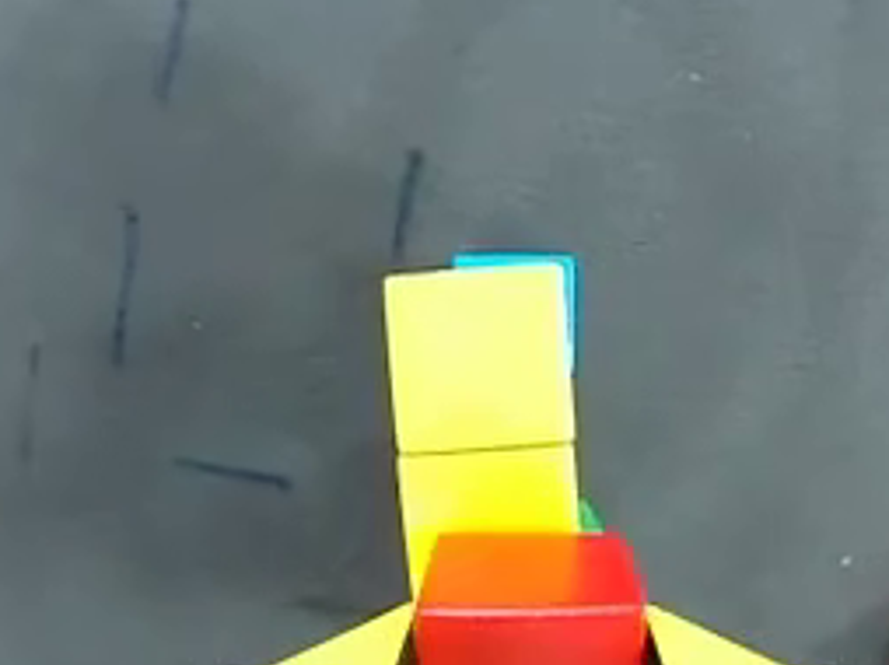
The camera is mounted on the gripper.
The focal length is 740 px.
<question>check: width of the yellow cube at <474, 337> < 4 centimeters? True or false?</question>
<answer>True</answer>
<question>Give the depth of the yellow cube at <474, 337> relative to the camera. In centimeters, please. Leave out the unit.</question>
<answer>12.2</answer>
